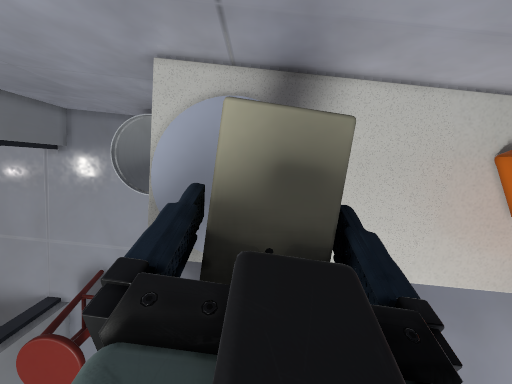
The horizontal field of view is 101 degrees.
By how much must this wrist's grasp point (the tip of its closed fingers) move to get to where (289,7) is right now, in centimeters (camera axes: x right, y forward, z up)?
(3.1, 9.9, 23.6)

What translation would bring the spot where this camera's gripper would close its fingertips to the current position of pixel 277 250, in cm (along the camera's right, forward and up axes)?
(0.2, -4.5, -1.8)

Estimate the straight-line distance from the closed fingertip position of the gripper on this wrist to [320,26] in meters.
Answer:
0.278

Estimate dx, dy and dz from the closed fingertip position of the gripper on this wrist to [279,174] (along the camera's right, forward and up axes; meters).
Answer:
(0.003, -0.048, 0.022)

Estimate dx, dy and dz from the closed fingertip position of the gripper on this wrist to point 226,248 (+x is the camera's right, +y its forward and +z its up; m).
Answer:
(-0.025, -0.045, -0.017)

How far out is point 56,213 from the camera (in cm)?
122.4

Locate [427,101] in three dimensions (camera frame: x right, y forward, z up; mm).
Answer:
(346, 428, 182)

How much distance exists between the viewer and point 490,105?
0.428m

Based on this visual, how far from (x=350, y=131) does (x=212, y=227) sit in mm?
86

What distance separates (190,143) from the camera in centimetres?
42.0

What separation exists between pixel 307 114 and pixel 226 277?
0.095m

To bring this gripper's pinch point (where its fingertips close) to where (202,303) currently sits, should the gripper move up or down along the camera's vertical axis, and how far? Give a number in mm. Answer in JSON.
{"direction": "down", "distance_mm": 20}

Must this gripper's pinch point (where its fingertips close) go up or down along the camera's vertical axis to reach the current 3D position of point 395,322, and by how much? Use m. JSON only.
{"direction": "down", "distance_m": 0.028}

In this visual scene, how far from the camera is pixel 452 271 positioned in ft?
1.559

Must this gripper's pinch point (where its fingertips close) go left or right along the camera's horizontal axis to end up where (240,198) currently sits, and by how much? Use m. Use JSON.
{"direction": "left", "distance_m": 0.017}

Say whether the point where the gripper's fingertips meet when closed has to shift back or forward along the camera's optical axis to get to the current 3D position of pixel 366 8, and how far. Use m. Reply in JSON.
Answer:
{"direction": "forward", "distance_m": 0.088}

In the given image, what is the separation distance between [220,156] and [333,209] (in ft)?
0.212

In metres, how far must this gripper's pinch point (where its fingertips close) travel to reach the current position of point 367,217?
0.384

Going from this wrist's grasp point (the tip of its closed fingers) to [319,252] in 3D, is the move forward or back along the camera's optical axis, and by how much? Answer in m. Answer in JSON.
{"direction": "back", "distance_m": 0.045}

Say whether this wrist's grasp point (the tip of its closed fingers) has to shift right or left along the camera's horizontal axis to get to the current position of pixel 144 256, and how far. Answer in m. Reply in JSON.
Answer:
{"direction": "left", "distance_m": 0.055}
